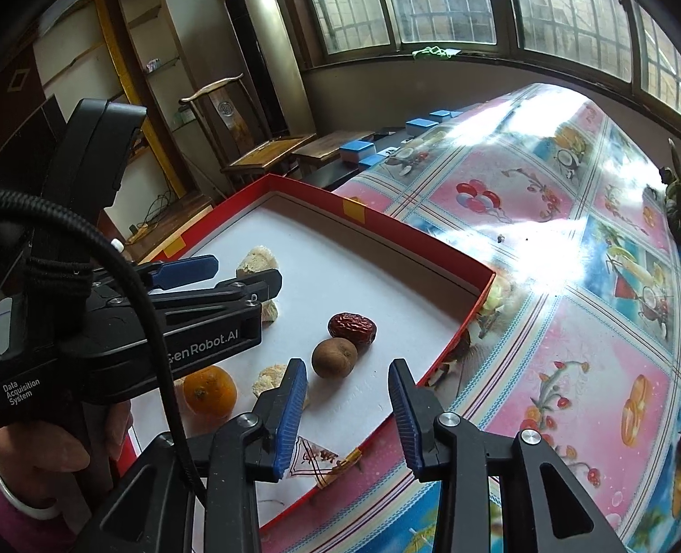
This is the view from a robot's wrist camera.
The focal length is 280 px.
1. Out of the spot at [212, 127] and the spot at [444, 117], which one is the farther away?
the spot at [212, 127]
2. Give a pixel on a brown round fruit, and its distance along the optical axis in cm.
[335, 357], 14 cm
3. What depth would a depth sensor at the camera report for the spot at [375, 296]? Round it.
19 cm
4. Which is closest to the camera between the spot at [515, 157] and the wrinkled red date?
the wrinkled red date
